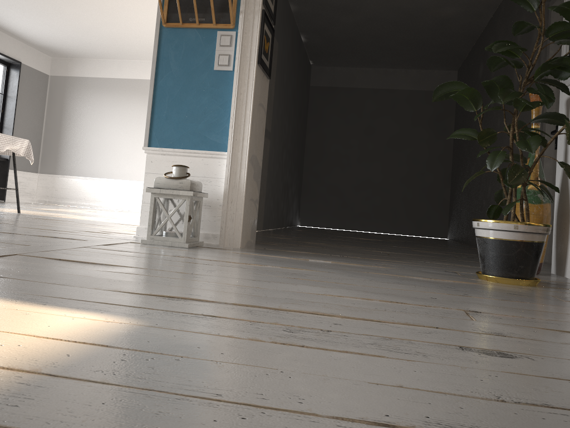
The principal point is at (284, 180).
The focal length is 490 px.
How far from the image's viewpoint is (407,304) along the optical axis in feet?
5.01

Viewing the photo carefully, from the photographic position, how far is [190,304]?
1.26 m

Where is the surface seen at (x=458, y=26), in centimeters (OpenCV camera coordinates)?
(242, -213, 684)

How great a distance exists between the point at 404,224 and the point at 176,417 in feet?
27.9

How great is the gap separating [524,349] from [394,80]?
27.4 ft

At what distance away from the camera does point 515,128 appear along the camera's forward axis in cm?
242

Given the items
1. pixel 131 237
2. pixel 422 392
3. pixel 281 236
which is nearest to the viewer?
pixel 422 392

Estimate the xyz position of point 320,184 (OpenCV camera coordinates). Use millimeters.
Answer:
(650, 82, 9062)

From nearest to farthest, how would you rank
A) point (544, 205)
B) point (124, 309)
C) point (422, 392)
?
point (422, 392)
point (124, 309)
point (544, 205)

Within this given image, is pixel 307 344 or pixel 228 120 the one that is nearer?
pixel 307 344

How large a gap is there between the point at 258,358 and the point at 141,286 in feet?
2.33

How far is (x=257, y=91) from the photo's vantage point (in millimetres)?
3207

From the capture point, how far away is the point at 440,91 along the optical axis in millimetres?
2830

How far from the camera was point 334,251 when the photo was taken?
3512 mm

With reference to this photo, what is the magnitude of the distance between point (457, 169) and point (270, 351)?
7.76 m

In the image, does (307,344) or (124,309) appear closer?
(307,344)

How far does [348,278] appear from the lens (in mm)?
2018

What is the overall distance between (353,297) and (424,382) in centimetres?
76

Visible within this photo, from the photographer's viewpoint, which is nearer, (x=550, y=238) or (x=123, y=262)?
(x=123, y=262)

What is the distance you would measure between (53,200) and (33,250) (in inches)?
338

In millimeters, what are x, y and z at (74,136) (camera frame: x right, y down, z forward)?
(-4238, -887, 9933)

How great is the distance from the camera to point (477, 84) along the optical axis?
23.1 feet

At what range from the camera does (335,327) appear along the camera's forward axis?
1.13 metres
